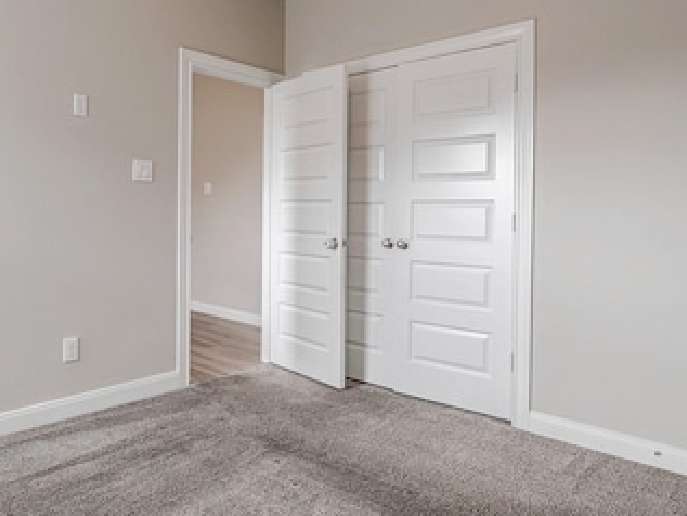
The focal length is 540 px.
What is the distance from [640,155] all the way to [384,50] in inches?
64.7

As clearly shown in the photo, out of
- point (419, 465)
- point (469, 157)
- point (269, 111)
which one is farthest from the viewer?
point (269, 111)

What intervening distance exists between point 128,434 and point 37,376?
59 cm

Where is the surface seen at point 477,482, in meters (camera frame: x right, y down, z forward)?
(0.56, 0.96, 2.57)

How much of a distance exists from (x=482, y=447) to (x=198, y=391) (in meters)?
1.71

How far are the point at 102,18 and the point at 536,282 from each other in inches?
112

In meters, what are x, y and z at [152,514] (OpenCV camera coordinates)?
(-0.75, 0.98, 2.10)

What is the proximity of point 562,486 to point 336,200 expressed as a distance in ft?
6.41

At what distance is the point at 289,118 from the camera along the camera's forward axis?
12.8 feet

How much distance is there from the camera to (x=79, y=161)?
9.30ft

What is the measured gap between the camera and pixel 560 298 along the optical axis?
3.04 meters

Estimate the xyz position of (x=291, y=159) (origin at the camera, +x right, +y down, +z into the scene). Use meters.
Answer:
(-0.41, -0.74, 3.91)

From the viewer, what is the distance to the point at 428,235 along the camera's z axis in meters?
3.48

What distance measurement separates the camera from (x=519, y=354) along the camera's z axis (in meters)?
3.17

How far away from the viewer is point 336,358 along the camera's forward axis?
368 centimetres

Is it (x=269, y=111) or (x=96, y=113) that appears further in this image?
(x=269, y=111)

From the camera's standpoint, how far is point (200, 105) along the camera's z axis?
5.94 meters

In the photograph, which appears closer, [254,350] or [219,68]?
[219,68]

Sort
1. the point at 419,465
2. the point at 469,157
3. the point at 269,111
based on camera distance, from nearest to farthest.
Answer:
the point at 419,465
the point at 469,157
the point at 269,111

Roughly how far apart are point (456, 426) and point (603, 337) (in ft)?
2.94

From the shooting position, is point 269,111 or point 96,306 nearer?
point 96,306

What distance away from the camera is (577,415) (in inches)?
120

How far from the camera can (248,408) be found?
3242 millimetres
